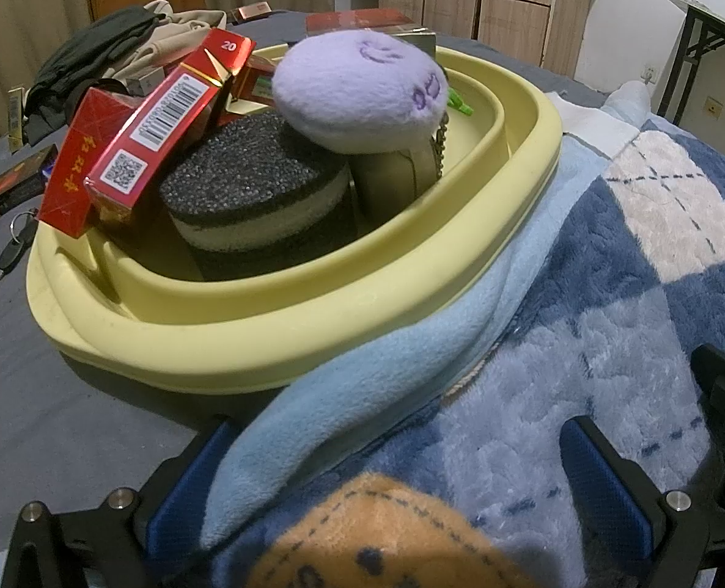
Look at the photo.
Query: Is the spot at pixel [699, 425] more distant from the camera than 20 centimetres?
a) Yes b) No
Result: b
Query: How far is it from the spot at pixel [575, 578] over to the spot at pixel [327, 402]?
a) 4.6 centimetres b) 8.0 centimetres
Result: b
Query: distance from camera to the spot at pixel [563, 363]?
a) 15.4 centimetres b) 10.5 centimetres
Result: b
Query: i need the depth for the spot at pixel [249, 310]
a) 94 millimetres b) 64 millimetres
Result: a
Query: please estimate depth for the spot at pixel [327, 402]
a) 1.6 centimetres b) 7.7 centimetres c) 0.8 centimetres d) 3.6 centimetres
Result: b
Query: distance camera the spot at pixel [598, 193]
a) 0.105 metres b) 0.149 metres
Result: b
